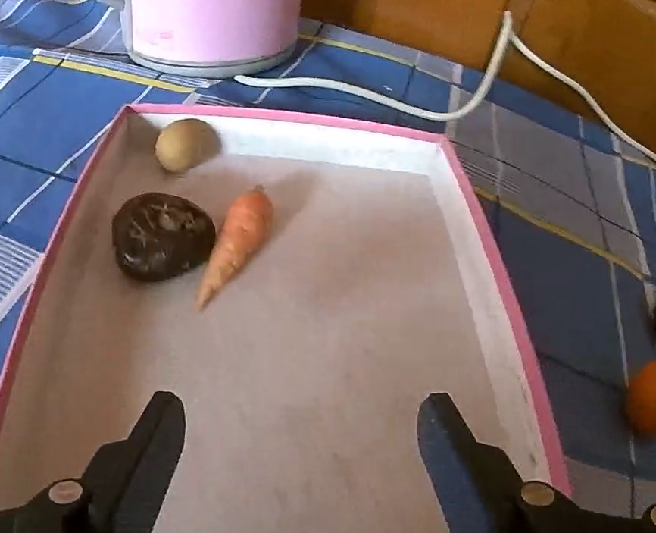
Give the range difference of the surface at (419, 147) relative to the surface at (186, 244). [centimetres] Round it.

8cm.

How far does the camera sit from the surface at (223, 55) in centimetres? Round it.

30cm.

Camera distance of the surface at (0, 197) in centimetres? Round it.

21cm.

Please compare the surface at (262, 525) and the surface at (370, 7) and say which is nearer to the camera.

The surface at (262, 525).

What's the camera's distance to the surface at (339, 25) in centimetres? Round it.

45cm.

Taking depth into account, what's the distance between the surface at (370, 7) and the surface at (339, 25) in centimetres? Round it.

4cm.

